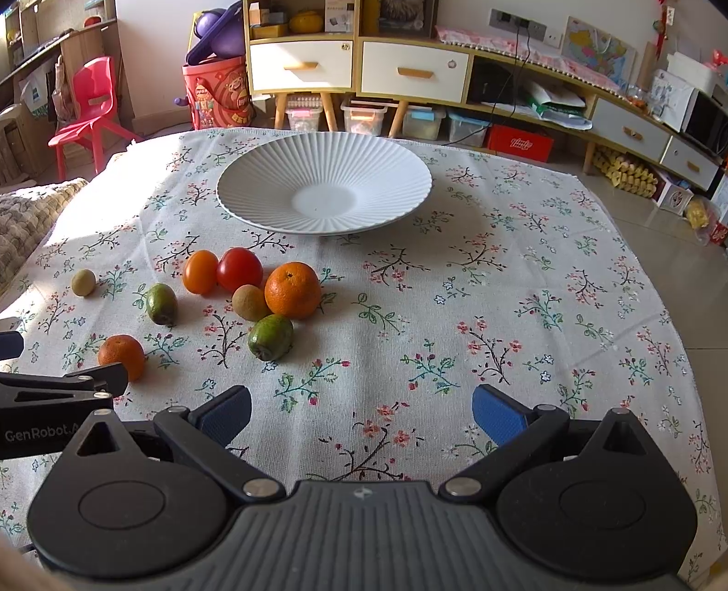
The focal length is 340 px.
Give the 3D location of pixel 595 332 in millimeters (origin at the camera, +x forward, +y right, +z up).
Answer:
(263, 214, -32)

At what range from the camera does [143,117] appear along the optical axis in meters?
1.313

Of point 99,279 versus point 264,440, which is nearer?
point 264,440

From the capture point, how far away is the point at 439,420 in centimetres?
20.6

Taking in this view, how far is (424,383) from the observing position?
0.224 metres

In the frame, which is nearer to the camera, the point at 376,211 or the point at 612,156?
the point at 376,211

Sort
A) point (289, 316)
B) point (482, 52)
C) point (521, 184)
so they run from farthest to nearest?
point (482, 52) → point (521, 184) → point (289, 316)

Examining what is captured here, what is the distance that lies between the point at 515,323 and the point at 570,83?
1.418 m

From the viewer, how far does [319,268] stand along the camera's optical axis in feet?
0.946

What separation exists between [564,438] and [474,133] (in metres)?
1.387

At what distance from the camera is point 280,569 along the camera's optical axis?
0.115 ft

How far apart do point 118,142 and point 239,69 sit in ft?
2.625

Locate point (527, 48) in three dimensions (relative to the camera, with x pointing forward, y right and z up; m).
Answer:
(0.925, 0.613, 0.938)

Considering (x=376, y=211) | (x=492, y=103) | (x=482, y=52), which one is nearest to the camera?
(x=376, y=211)

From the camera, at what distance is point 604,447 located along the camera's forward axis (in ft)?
0.198

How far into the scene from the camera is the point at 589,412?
20.9 cm

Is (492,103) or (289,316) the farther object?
(492,103)

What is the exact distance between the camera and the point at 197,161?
0.417 meters

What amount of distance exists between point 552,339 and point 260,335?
0.754 feet

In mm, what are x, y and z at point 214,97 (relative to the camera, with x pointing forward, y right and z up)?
(1062, -566, 766)

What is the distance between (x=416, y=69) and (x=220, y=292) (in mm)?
1105

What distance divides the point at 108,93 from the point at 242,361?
5.015 feet

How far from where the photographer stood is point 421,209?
0.364 meters
